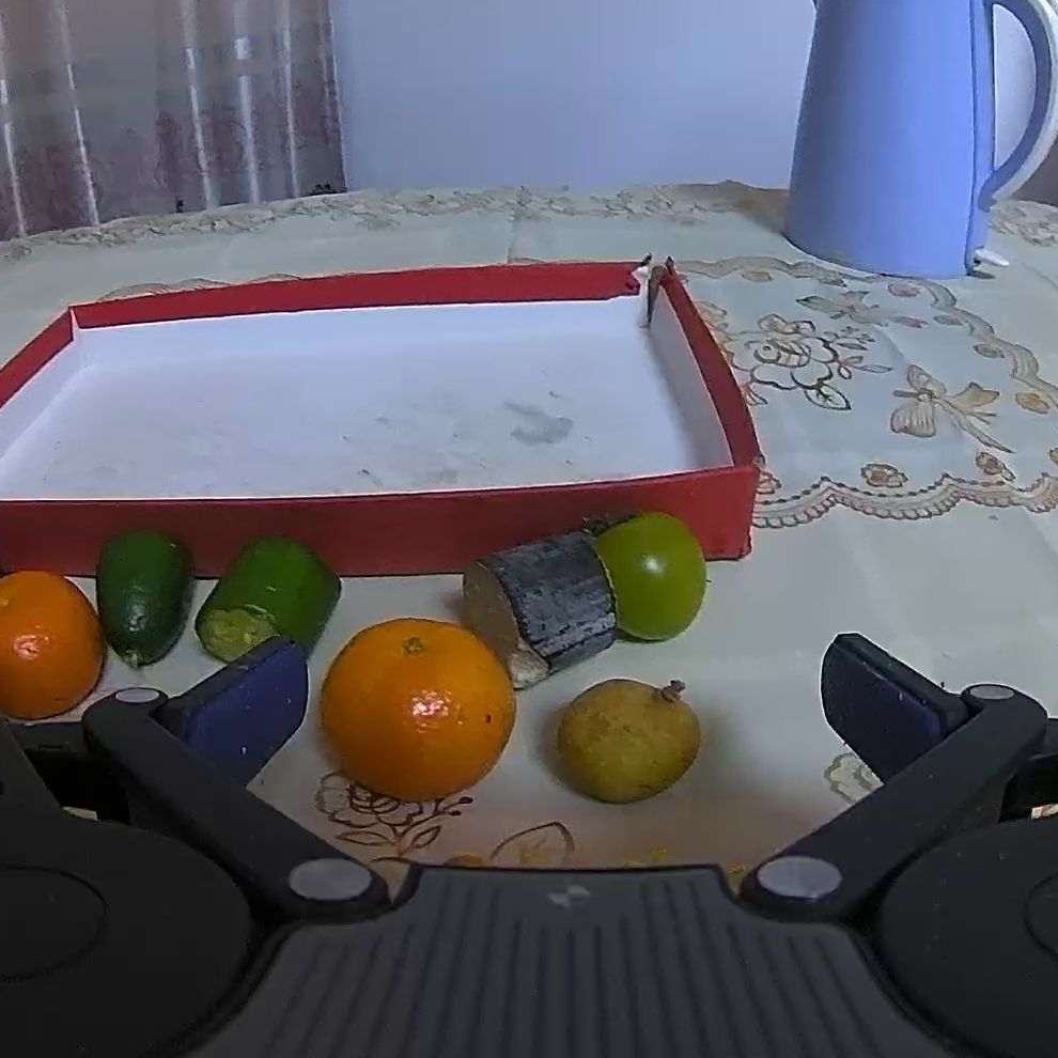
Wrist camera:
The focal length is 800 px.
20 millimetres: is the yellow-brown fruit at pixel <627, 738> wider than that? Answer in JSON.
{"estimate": true}
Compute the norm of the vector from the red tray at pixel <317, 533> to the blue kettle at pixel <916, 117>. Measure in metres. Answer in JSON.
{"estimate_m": 0.467}
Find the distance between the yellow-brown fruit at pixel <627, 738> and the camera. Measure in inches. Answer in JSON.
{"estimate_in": 6.5}
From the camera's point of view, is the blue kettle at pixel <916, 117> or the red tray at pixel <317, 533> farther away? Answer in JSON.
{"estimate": "blue kettle"}
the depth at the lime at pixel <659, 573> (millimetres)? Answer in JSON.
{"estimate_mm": 210}
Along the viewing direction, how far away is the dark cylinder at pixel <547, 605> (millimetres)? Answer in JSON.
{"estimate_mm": 196}
